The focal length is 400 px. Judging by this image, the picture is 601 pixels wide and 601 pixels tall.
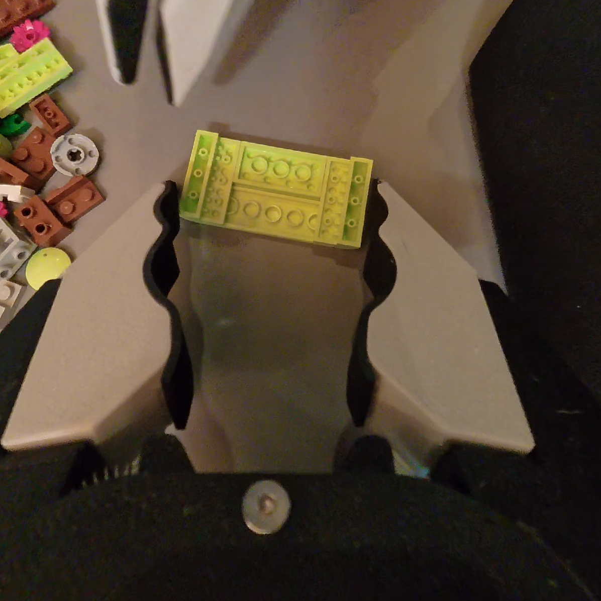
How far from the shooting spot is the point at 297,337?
0.146 metres

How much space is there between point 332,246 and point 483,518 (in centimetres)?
10.3

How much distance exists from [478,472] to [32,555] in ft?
0.189

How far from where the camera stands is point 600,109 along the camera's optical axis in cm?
11.8

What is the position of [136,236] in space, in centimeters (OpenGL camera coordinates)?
(-4.3, 1.7, -10.1)

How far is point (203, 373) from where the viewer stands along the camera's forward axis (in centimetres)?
14.4

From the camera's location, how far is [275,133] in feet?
0.483

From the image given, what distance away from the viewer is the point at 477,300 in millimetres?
91

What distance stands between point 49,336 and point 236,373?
0.075m

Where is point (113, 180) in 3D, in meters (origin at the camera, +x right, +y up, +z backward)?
(-0.071, 0.046, -0.142)

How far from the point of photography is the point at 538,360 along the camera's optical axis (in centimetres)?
8.0

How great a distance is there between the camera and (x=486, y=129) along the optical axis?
14.5 cm

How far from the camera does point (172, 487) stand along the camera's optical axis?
5.6 cm

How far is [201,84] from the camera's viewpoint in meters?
0.145

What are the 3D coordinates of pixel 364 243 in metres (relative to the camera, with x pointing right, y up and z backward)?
(0.023, 0.022, -0.148)
